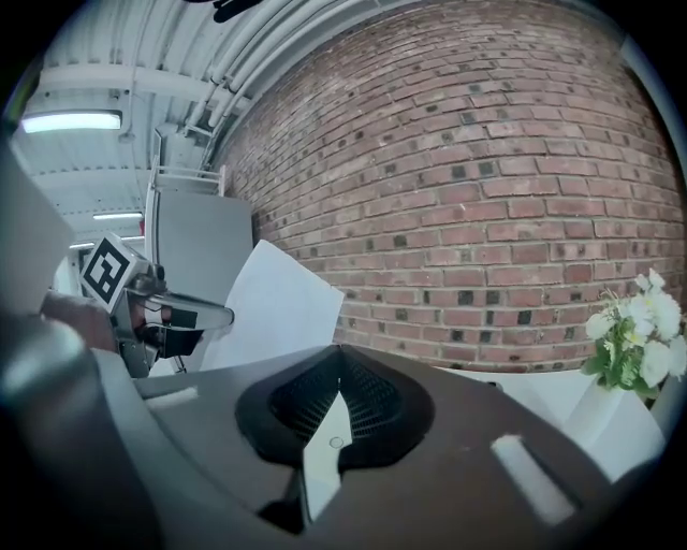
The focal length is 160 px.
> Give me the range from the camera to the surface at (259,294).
22.3 centimetres.
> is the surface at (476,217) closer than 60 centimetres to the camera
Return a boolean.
True
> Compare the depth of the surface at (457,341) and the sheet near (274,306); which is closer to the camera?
The sheet near (274,306).
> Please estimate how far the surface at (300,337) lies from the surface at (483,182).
56.0 centimetres.
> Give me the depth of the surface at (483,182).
31.9 centimetres.
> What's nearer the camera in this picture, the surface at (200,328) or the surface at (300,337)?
The surface at (200,328).
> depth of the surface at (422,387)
5.2 centimetres.
